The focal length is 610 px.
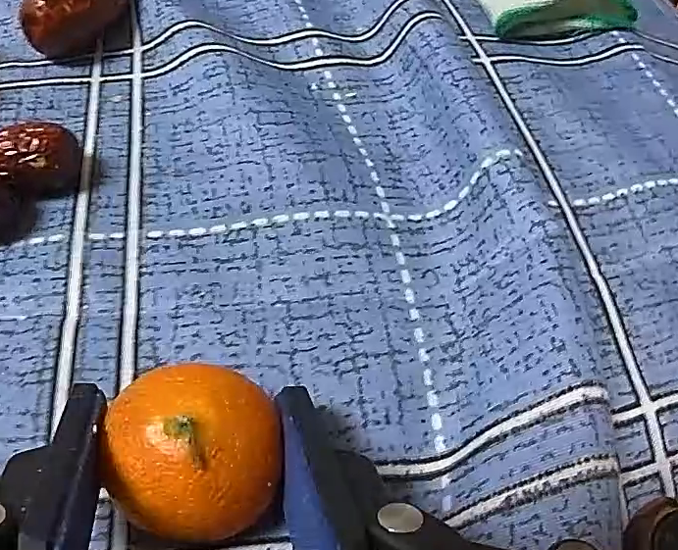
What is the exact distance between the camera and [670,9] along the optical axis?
279 millimetres

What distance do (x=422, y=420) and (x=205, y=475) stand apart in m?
0.06

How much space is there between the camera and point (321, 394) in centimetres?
13.6

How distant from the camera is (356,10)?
0.23 metres

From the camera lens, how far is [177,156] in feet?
0.57

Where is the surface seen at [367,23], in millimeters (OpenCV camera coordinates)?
(15, -98, 223)

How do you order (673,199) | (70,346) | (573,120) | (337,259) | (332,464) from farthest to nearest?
(573,120)
(673,199)
(337,259)
(70,346)
(332,464)

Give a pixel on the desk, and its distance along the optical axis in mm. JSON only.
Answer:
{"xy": [391, 207], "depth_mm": 171}

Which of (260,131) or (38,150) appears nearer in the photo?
(38,150)

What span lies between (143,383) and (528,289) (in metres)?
0.09

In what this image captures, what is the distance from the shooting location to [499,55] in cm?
22.3

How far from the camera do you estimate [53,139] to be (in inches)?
5.87

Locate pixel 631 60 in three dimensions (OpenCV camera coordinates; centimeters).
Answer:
(12.9, -8.6, 22.4)

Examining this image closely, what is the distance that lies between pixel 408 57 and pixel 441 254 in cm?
7.8

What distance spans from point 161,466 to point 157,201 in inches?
3.44

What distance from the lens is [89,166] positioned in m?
0.17

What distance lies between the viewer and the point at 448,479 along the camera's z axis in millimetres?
126

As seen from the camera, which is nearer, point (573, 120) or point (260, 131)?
point (260, 131)
